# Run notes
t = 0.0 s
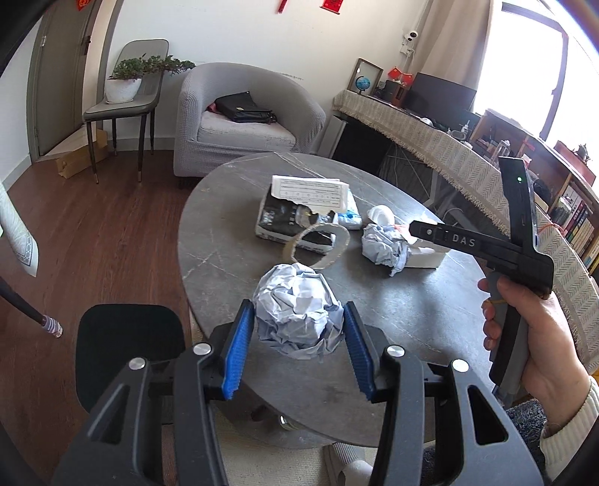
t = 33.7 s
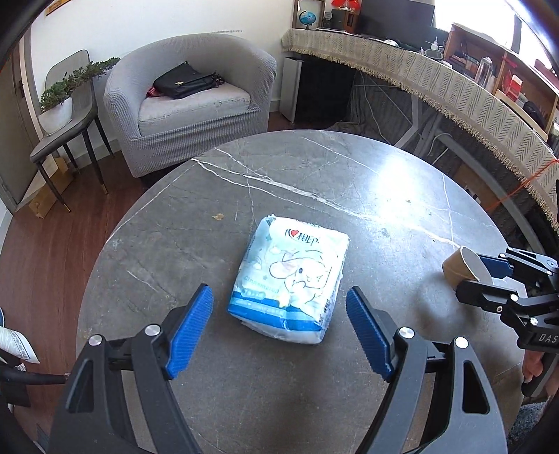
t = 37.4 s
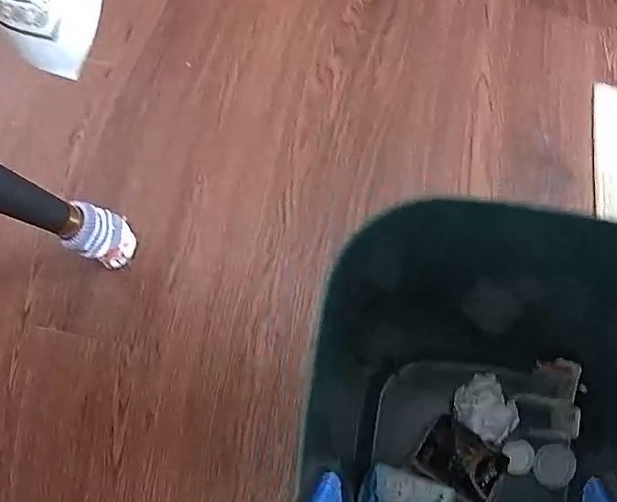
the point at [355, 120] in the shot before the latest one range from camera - 1391 mm.
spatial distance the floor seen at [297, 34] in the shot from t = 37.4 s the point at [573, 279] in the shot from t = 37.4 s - 499 mm.
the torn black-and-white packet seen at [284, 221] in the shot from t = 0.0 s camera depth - 210 mm.
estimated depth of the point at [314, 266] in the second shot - 117 mm.
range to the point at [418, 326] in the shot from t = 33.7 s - 116 mm.
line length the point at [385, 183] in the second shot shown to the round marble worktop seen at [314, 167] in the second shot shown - 79 mm.
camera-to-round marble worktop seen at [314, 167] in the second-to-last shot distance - 208 mm.
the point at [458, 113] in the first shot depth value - 976 mm.
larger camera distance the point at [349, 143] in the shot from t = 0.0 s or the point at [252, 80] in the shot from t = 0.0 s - The point at [349, 143] in the shot from t = 0.0 s.
